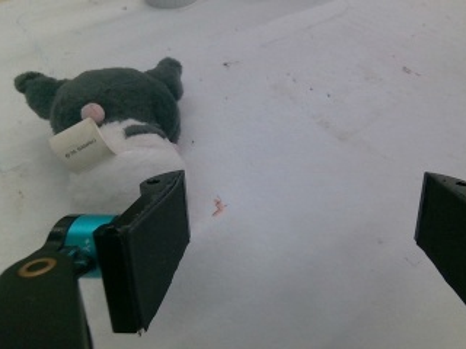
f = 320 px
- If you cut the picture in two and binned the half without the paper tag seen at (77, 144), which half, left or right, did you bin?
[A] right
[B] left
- A
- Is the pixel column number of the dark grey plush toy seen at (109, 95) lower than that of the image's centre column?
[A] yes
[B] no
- A
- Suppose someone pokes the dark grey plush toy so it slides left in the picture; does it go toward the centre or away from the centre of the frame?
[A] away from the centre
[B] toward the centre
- A
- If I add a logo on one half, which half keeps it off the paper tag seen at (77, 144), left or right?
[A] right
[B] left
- A
